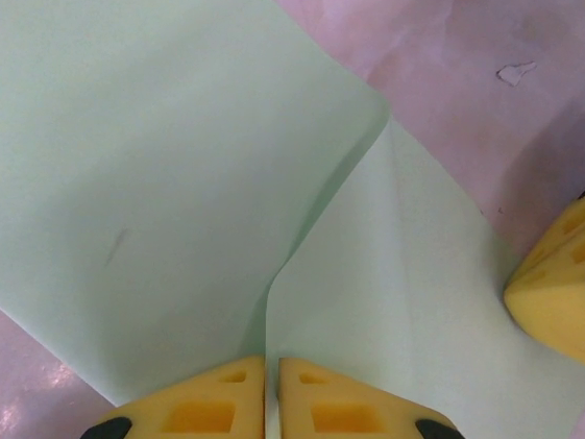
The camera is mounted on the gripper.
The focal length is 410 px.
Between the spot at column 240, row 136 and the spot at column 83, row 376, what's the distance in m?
0.065 m
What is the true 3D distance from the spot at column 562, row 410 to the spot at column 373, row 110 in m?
0.103 m
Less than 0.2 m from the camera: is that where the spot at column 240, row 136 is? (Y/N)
Y
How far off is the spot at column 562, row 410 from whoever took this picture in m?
0.121 m
